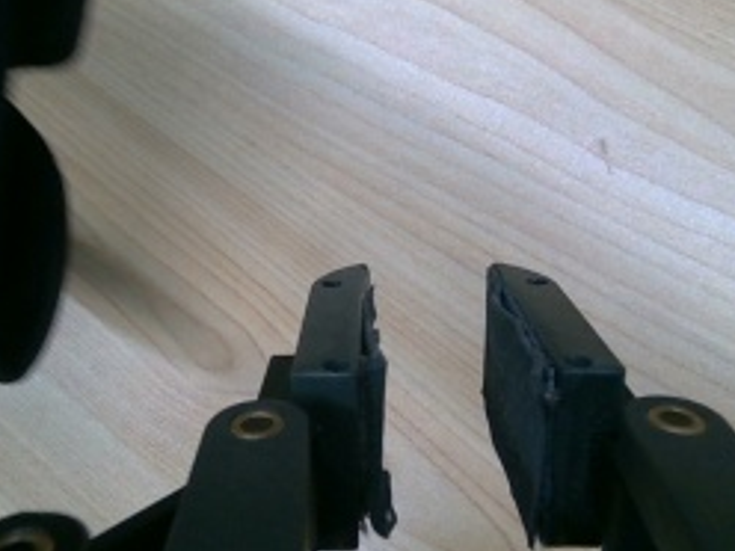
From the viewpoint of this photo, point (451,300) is 169 mm away.
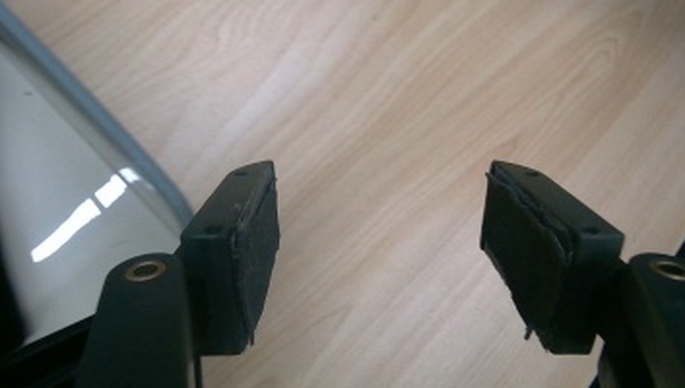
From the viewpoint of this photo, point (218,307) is 79 mm away.
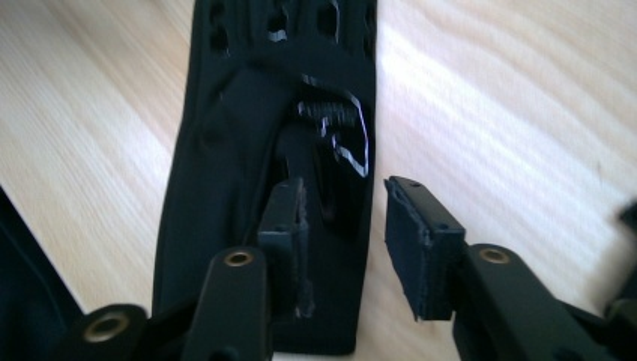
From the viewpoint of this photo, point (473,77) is 157 mm away.
